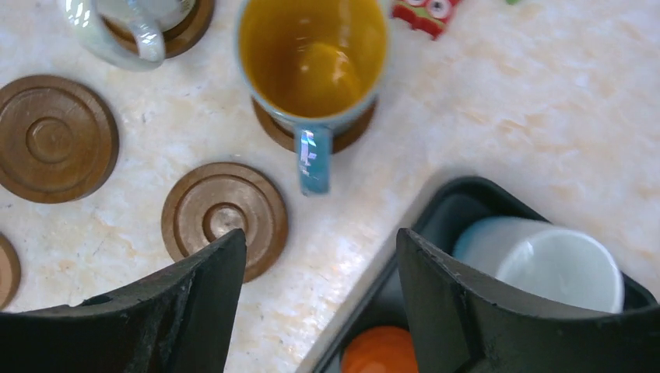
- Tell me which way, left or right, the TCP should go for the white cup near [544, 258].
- Right
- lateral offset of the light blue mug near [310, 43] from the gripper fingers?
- 13 millimetres left
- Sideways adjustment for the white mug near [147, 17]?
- 131 millimetres left
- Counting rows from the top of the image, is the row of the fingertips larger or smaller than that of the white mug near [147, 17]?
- Larger
